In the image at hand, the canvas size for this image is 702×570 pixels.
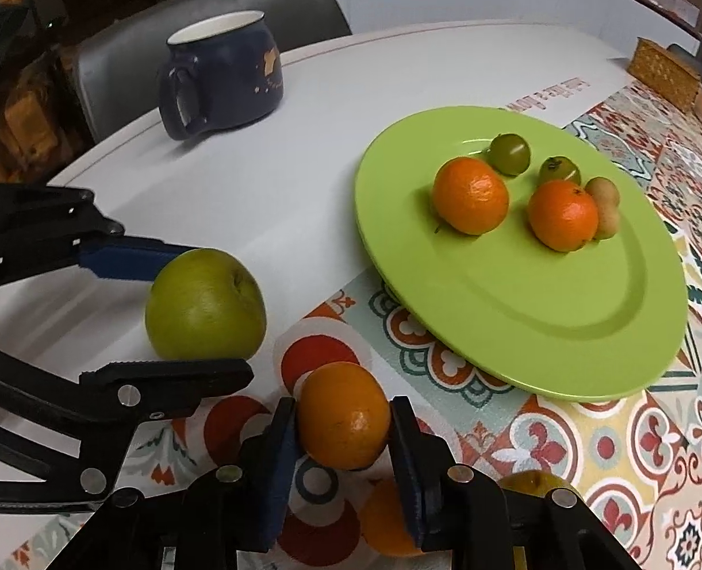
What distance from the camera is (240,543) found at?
58 mm

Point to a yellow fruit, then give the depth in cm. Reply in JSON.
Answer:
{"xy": [534, 482], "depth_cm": 8.6}

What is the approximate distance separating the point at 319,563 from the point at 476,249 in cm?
16.2

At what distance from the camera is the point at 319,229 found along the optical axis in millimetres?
190

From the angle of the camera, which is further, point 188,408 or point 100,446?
point 188,408

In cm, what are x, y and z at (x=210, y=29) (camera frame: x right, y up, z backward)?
(-11.2, 21.4, -21.9)

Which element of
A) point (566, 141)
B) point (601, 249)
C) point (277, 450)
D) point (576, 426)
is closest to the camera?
point (277, 450)

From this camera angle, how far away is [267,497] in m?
0.068

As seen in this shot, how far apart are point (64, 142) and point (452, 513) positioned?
112.6 centimetres

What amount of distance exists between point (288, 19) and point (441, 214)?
395mm

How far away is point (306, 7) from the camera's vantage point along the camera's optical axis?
14.64 inches

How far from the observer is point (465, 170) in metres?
0.157

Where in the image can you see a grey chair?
(223, 13)

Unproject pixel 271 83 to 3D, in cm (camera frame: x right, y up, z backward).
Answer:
(-6.0, 15.7, -23.8)

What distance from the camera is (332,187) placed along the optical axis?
0.209 m

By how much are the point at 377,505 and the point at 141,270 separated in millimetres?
124

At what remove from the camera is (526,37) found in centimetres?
46.5

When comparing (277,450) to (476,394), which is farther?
(476,394)

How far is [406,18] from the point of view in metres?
0.852
